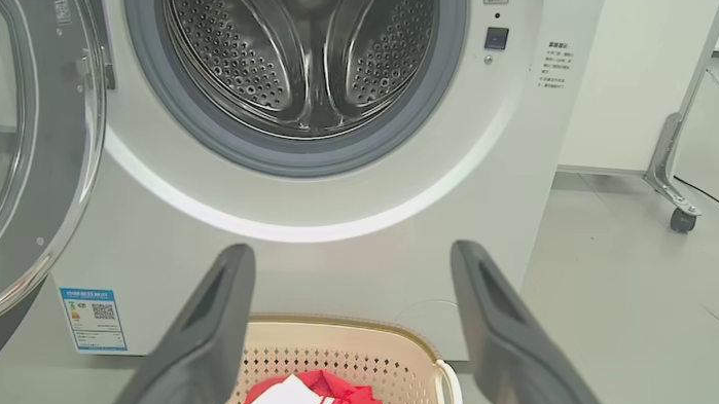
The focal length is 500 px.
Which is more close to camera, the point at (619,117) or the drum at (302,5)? drum at (302,5)
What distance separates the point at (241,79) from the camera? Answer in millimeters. 542
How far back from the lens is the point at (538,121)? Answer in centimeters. 54.7
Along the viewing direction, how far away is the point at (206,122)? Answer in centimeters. 54.6
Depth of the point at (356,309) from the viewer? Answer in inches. 27.4
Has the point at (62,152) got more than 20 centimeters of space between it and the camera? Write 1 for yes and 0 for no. 1
